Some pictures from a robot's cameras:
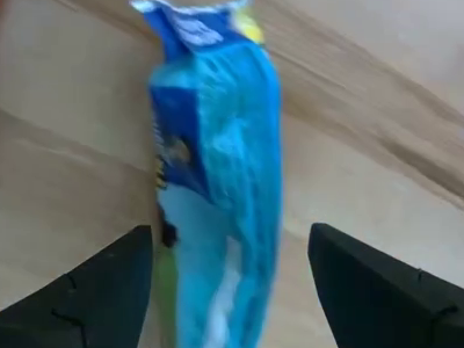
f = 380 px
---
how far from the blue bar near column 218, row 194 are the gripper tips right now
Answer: 1 inch
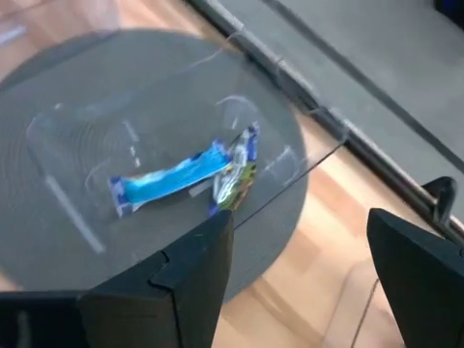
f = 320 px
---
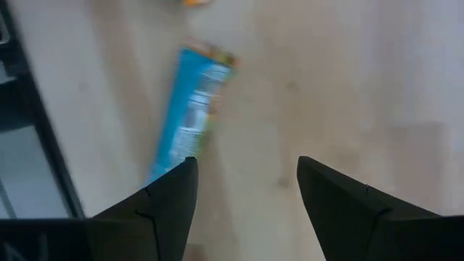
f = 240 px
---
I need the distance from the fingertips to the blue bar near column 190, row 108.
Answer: 2 inches
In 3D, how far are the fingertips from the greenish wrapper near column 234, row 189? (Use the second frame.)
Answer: 10 inches
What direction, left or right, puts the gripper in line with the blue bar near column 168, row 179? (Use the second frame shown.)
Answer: left
